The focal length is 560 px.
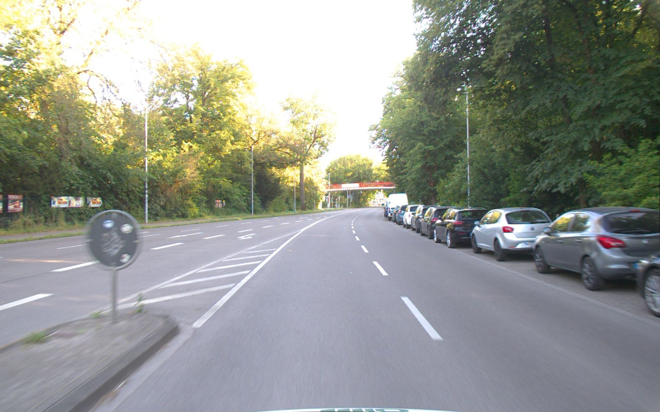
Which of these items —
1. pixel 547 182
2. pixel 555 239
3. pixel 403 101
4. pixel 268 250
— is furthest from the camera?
pixel 403 101

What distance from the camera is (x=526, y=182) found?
26388 millimetres

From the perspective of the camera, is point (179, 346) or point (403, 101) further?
point (403, 101)

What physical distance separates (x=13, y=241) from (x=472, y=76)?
2051 cm

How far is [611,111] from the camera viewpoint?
21212 mm

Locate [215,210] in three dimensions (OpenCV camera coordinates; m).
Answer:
(-12.80, 0.78, 59.08)

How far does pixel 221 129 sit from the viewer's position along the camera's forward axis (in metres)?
58.8

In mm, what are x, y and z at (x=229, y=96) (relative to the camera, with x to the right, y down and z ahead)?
(-10889, -10411, 57062)

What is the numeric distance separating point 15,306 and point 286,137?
66469 mm

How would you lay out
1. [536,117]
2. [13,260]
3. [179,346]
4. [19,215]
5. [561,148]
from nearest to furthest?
1. [179,346]
2. [13,260]
3. [561,148]
4. [536,117]
5. [19,215]

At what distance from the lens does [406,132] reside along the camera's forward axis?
191 feet

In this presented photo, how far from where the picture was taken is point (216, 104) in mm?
62757

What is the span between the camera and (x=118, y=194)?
3837 cm

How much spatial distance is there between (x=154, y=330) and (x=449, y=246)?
16493mm

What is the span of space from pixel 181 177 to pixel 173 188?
4923mm

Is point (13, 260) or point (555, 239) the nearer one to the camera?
point (555, 239)

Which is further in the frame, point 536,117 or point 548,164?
point 536,117

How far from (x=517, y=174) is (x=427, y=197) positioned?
1372 inches

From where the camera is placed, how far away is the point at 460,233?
1989cm

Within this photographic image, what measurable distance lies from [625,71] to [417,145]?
124ft

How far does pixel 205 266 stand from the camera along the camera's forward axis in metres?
14.1

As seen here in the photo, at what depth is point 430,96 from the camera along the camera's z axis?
24164mm

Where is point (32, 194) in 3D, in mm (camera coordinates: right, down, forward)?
(-15783, -407, 28902)
